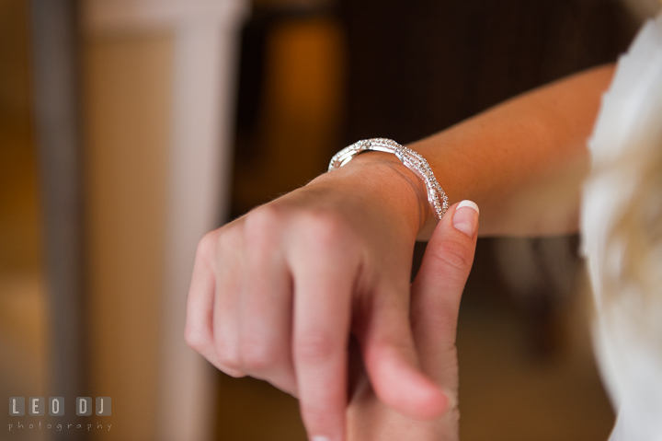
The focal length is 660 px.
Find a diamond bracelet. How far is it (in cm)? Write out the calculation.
Location: (405, 159)
Endpoints: (352, 144), (447, 196)
Apparent size = √((447 − 352)² + (196 − 144)²) = 108 px
Physical size ≈ 5.6 cm
Distance from the camera = focal length × physical size ÷ apparent size = 660 × 5.6 ÷ 108 = 34.2 cm
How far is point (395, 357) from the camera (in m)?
0.263
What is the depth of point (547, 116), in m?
0.465
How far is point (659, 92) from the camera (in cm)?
42.7
